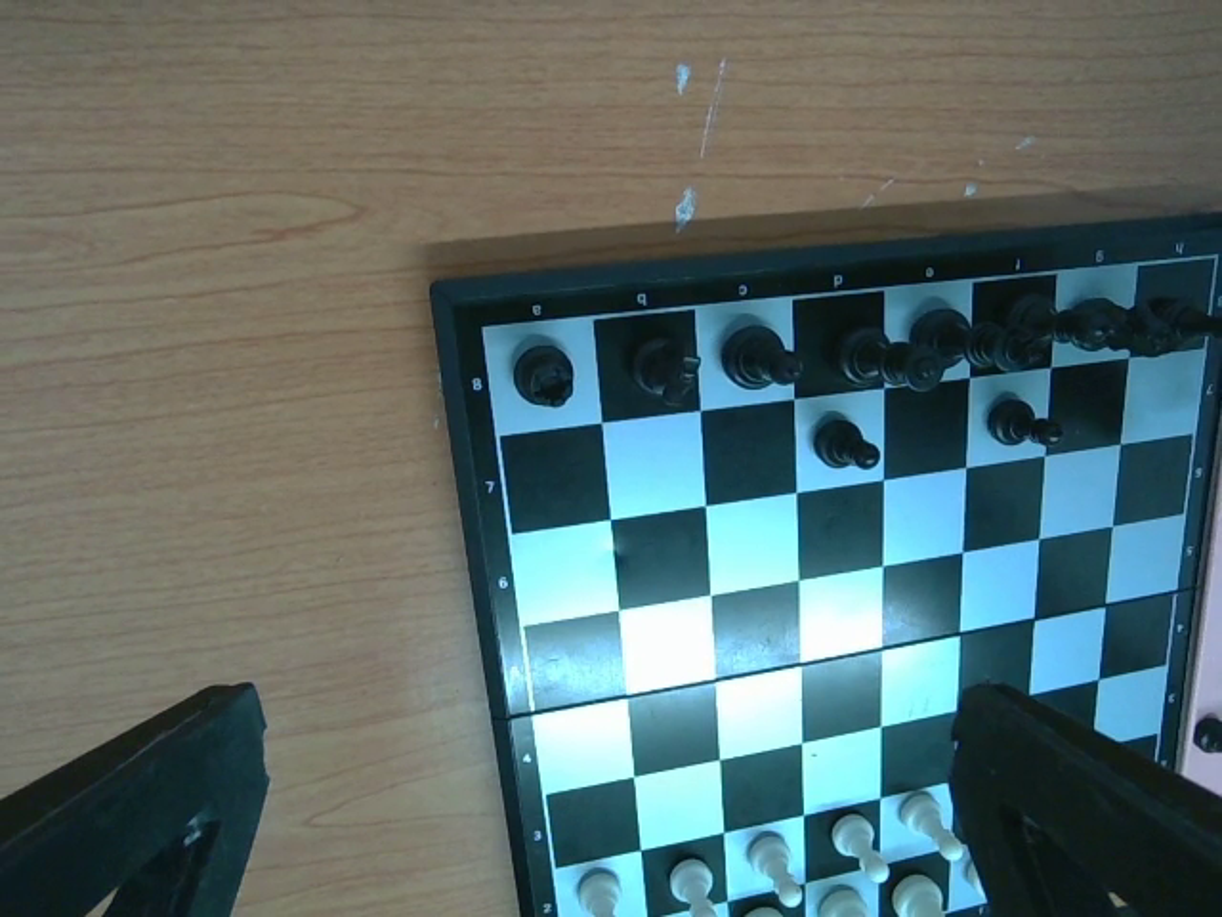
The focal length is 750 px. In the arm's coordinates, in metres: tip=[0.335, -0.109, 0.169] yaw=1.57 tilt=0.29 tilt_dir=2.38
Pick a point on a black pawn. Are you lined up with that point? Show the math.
Black pawn: pixel (842, 447)
Where the gripper would land: (515, 476)
Offset right in the image ≈ 0.103 m
Offset up in the image ≈ 0.006 m
Image right, in the arm's axes = (cos(yaw), sin(yaw)) = (cos(1.57), sin(1.57)) = (0.001, 1.000)
Image up, in the arm's axes = (-sin(yaw), cos(yaw)) = (-1.000, 0.001)
Move = offset right × image right + offset up × image up = 0.103 × (0.001, 1.000) + 0.006 × (-1.000, 0.001) = (-0.006, 0.103) m
Target = tip + move = (0.335, -0.109) + (-0.006, 0.103) = (0.329, -0.006) m
Length of the move = √((-0.006)² + 0.103²) = 0.103 m
Lined up (within 0.02 m)? 0.103 ≥ 0.02, so no
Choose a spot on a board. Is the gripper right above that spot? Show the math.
Board: pixel (736, 631)
Where the gripper would land: (515, 476)
Offset right in the image ≈ 0.073 m
Offset up in the image ≈ -0.059 m
Image right, in the arm's axes = (cos(yaw), sin(yaw)) = (cos(1.57), sin(1.57)) = (0.001, 1.000)
Image up, in the arm's axes = (-sin(yaw), cos(yaw)) = (-1.000, 0.001)
Move = offset right × image right + offset up × image up = 0.073 × (0.001, 1.000) + (-0.059) × (-1.000, 0.001) = (0.059, 0.073) m
Target = tip + move = (0.335, -0.109) + (0.059, 0.073) = (0.394, -0.036) m
Length of the move = √(0.059² + 0.073²) = 0.094 m
Lined up (within 0.02 m)? 0.094 ≥ 0.02, so no
